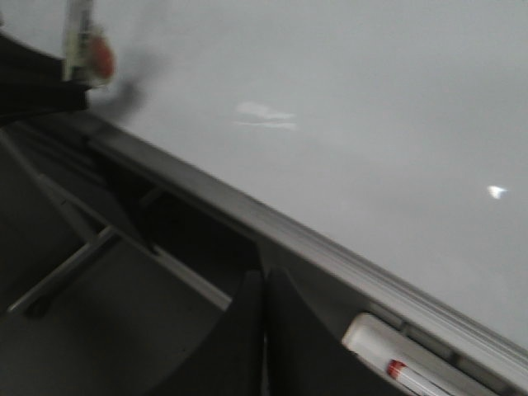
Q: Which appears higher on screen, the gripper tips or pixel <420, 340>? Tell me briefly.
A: In the image, the gripper tips appear higher than pixel <420, 340>.
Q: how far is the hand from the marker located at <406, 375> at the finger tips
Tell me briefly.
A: About 272 millimeters.
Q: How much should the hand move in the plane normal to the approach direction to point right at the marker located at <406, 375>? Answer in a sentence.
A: You'd move 116 millimeters right and 189 millimeters down.
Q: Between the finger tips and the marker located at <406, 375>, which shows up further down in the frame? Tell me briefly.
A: The marker located at <406, 375> is further down in the frame.
